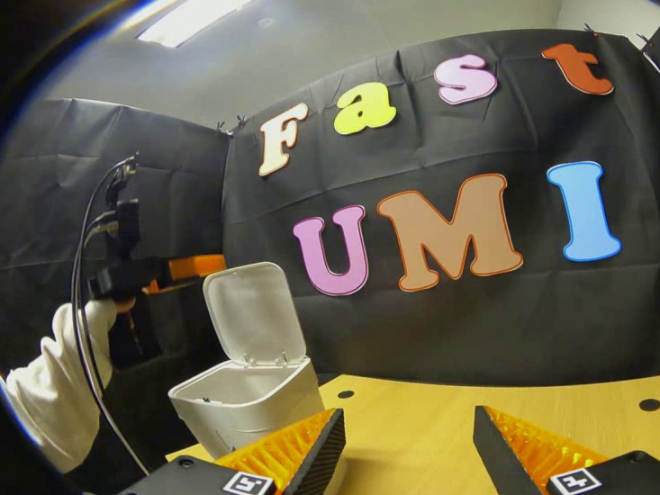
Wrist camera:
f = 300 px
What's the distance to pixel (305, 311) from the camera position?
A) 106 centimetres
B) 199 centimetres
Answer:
A
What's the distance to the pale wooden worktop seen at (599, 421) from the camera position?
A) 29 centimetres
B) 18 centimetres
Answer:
A
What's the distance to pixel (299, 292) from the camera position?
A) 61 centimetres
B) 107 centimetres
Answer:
B
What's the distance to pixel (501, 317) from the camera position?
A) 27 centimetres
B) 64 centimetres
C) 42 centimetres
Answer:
B
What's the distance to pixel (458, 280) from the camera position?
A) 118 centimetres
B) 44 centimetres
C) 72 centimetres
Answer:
C
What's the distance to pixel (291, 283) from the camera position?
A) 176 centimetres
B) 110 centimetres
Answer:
B
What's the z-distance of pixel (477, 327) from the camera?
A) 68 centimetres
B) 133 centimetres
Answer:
A
